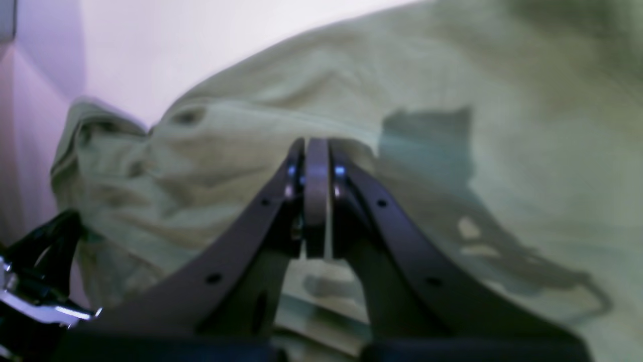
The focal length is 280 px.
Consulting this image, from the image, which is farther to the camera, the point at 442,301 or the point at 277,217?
the point at 277,217

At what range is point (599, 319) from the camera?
13.7cm

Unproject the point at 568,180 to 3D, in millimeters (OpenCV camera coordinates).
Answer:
(122, 0, 135)

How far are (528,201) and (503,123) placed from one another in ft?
0.139

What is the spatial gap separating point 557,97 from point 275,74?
0.150 metres

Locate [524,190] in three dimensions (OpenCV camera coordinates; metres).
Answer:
(0.105, 0.005, 0.142)

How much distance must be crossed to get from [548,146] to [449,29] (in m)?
0.077

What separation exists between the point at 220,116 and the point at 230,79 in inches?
1.17

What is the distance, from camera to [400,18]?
14.4cm

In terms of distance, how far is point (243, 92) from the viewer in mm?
177

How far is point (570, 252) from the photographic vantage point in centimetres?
13.9

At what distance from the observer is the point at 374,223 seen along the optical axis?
76 mm

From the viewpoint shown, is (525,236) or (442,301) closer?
(442,301)

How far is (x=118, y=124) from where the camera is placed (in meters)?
0.237

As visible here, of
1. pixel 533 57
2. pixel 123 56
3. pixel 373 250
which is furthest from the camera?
pixel 123 56

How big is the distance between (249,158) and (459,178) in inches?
4.77

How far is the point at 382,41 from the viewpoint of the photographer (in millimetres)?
150

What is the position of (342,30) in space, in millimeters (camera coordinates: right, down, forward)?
(12, -84, 153)

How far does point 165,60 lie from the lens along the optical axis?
0.688 ft

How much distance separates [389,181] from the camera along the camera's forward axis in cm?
15.2

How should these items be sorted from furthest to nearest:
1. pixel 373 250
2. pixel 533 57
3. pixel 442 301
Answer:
pixel 533 57 > pixel 373 250 > pixel 442 301

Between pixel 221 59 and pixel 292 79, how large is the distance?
58 mm
